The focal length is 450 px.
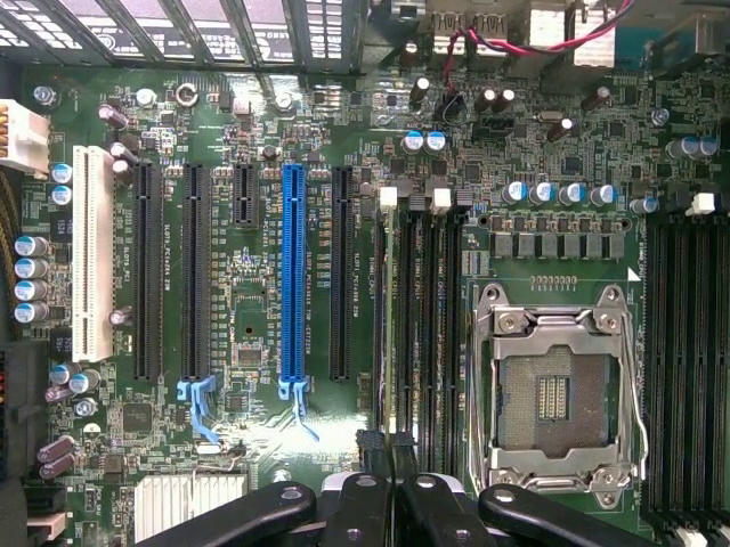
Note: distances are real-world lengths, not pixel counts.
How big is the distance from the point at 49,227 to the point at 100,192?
0.101 feet

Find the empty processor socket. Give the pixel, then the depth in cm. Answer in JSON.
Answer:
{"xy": [552, 392], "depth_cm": 20.2}

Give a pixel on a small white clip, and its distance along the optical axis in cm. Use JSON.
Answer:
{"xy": [388, 196], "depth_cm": 18.1}

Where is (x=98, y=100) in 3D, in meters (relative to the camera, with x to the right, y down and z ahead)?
(-0.114, -0.077, 0.191)

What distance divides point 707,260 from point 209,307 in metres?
0.227

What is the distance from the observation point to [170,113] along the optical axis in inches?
7.59

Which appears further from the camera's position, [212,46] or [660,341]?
[660,341]

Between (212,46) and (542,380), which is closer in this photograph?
(212,46)

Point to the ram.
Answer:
[389,320]

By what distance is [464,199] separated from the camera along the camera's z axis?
0.595 ft

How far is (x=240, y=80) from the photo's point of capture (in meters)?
0.195

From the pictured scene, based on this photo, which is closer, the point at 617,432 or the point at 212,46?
the point at 212,46

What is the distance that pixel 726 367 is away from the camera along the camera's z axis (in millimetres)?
207

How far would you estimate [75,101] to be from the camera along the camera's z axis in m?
0.190

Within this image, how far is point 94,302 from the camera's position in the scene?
17.9 centimetres

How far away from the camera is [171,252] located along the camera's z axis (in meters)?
0.194

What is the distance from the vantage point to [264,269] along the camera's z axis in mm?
196

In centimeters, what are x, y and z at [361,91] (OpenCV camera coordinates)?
(-0.1, -8.3, 19.8)

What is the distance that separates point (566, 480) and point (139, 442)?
0.190 metres

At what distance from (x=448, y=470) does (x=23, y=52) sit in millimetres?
251
